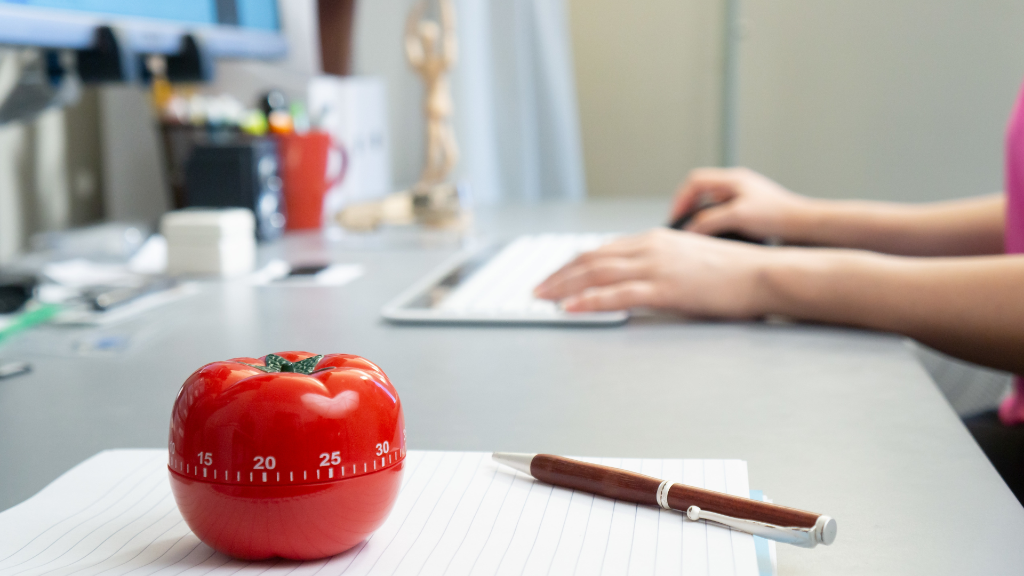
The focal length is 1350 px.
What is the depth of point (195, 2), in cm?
111.9
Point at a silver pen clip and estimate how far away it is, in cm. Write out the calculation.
Position in the image: (772, 530)
Edge pixels: (686, 516), (834, 537)
Span in the image = √((834 − 686)² + (537 − 516)²) = 149 px
Actual span ≈ 5.4 cm
Depth = focal length × actual span ÷ span in the image = 1350 × 5.4 ÷ 149 = 48.9 cm
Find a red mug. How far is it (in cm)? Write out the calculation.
Position in the image: (307, 176)
Edge pixels: (303, 229), (310, 131)
Span in the image = √((310 − 303)² + (229 − 131)²) = 98 px
Actual span ≈ 9.0 cm
Depth = focal length × actual span ÷ span in the image = 1350 × 9.0 ÷ 98 = 124.0 cm
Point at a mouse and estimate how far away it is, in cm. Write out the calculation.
Position in the image: (721, 235)
Edge pixels: (680, 215), (764, 242)
Span in the image = √((764 − 680)² + (242 − 215)²) = 88 px
Actual span ≈ 6.9 cm
Depth = focal length × actual span ÷ span in the image = 1350 × 6.9 ÷ 88 = 105.9 cm
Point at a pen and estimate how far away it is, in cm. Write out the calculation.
Position in the image: (676, 498)
Edge pixels: (492, 455), (832, 535)
Span in the image = √((832 − 492)² + (535 − 455)²) = 349 px
Actual span ≈ 13.3 cm
Depth = focal length × actual span ÷ span in the image = 1350 × 13.3 ÷ 349 = 51.4 cm
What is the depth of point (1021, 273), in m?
0.759
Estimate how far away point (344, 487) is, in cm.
48.6
